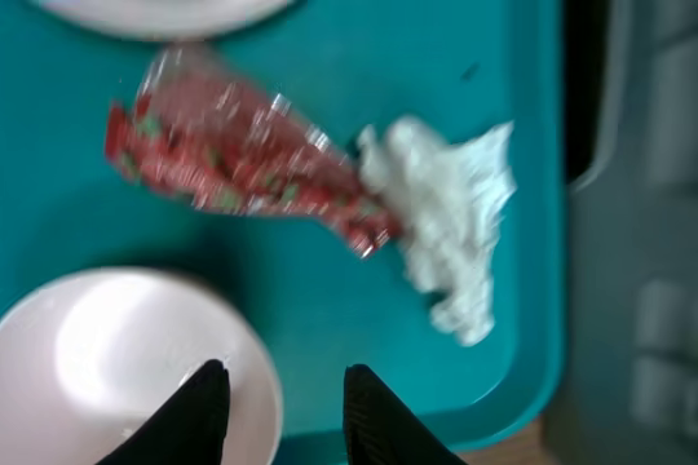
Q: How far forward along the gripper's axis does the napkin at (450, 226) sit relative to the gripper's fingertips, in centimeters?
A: 7.2 cm
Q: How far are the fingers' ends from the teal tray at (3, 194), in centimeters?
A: 17.0 cm
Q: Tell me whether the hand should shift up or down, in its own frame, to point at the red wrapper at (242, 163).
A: up
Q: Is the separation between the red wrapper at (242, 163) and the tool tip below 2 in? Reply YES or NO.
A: NO
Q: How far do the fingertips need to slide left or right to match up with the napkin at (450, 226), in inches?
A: 2.4 in to the right
